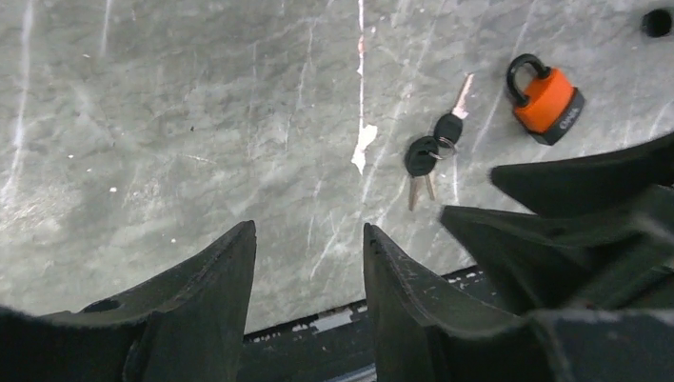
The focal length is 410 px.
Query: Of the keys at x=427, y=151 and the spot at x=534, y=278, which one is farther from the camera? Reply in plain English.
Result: The keys at x=427, y=151, by depth.
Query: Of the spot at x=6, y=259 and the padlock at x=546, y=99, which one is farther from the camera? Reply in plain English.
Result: The padlock at x=546, y=99, by depth.
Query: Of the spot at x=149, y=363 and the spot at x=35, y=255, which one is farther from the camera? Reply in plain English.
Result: The spot at x=35, y=255, by depth.
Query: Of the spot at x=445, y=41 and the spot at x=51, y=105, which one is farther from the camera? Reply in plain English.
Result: The spot at x=445, y=41, by depth.
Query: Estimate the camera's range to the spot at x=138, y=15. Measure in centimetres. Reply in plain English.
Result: The camera is 19 cm from the spot at x=138, y=15.
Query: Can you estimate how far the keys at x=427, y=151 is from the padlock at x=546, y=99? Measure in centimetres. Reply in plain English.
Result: Roughly 10 cm.
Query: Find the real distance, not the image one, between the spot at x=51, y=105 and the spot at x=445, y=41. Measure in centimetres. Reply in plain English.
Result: ~23 cm
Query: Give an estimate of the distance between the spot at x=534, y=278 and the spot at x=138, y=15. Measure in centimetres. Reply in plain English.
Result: Looks like 23 cm.
